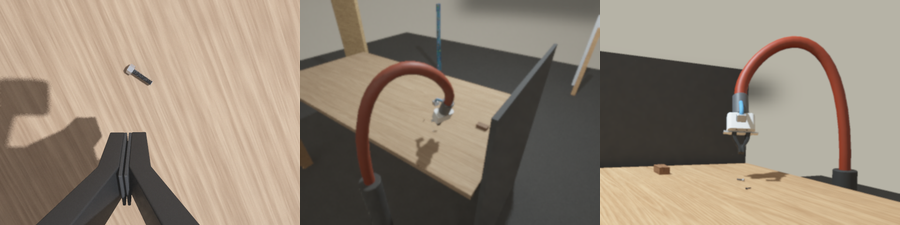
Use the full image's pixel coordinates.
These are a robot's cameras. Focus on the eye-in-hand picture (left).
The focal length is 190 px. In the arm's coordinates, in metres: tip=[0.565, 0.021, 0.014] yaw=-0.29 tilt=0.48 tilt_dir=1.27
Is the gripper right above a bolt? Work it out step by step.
Bolt: pixel (137, 73)
Where the gripper would land: (137, 120)
Offset right in the image ≈ 0.001 m
Offset up in the image ≈ 0.042 m
Image right, in the arm's axes = (cos(yaw), sin(yaw)) = (cos(-0.29), sin(-0.29)) = (0.958, -0.286)
Image up, in the arm's axes = (-sin(yaw), cos(yaw)) = (0.286, 0.958)
Move = offset right · image right + offset up · image up = 0.001 · (0.958, -0.286) + 0.042 · (0.286, 0.958) = (0.013, 0.040) m
New position = tip + move = (0.565, 0.021) + (0.013, 0.040) = (0.578, 0.061) m
Distance to move = √(0.013² + 0.040²) = 0.042 m
Lined up (within 0.02 m)? 0.042 ≥ 0.02, so no
